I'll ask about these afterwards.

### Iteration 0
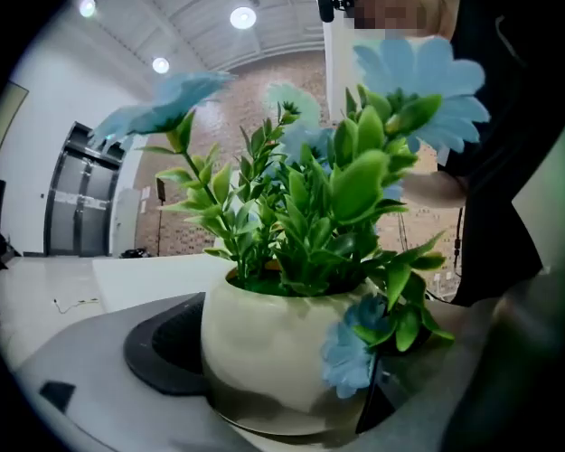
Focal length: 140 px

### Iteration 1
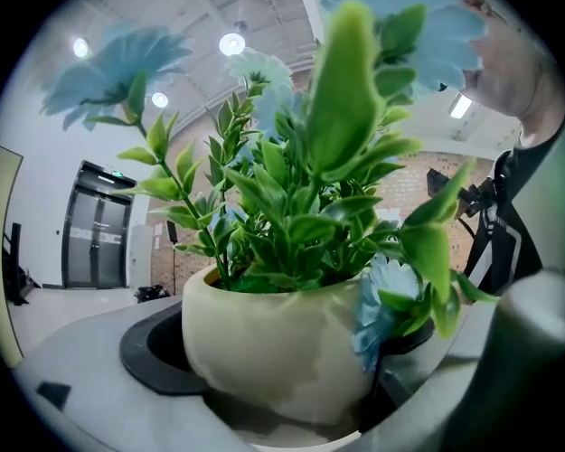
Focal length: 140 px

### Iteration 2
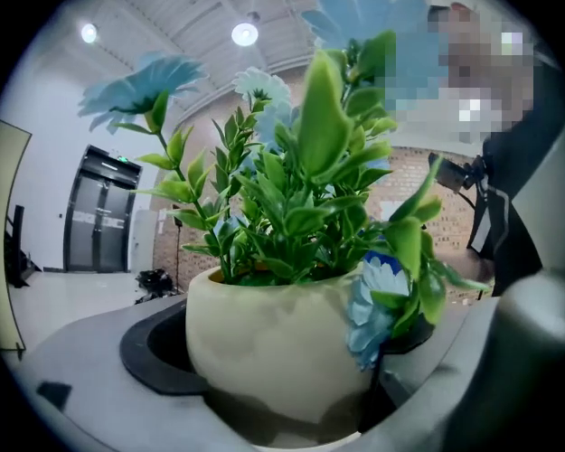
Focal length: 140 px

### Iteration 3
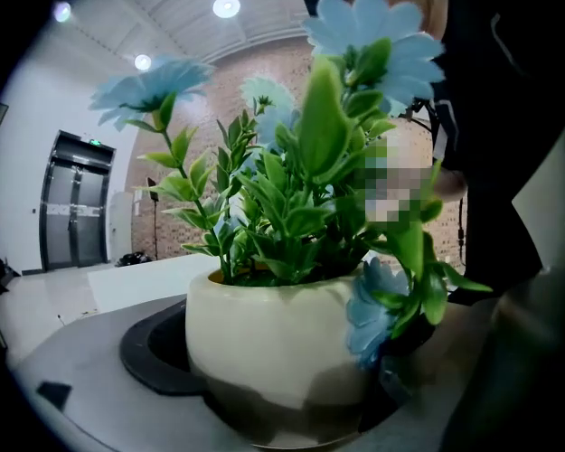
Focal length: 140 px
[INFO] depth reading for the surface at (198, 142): 6.7 feet.
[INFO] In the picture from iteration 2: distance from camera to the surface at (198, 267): 7.4 feet.
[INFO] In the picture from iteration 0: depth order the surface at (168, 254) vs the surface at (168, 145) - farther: The surface at (168, 145).
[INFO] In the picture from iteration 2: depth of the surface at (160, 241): 9.6 feet.
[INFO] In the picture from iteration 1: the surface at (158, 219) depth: 10.1 feet.
